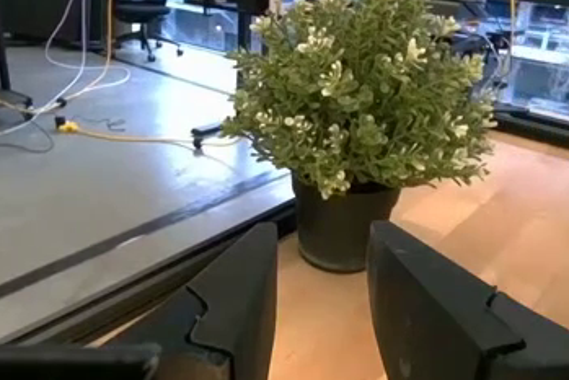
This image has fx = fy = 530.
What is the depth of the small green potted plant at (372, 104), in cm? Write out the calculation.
True size ≈ 13.6 cm
Endpoints: (277, 165), (453, 54)
Apparent size = sqrt((453 - 277)^2 + (165 - 54)^2) = 208 px
Depth = focal length * true size / apparent size = 530 * 13.6 / 208 = 34.7 cm
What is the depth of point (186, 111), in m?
3.242
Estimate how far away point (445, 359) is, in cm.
6.8
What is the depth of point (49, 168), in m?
2.460
